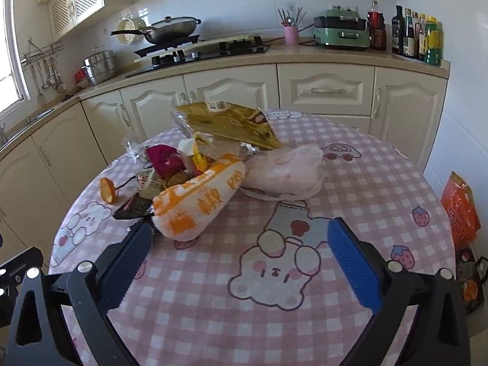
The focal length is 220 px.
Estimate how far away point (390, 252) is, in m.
0.162
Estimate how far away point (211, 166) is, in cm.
23.5
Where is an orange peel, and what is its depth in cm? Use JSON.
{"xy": [109, 191], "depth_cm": 28.2}
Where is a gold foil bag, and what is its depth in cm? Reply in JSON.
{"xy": [233, 126], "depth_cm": 27.3}
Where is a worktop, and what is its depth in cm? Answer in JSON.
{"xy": [306, 58], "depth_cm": 72.8}
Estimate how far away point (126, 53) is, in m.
1.420
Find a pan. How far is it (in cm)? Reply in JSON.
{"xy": [171, 29], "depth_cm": 96.7}
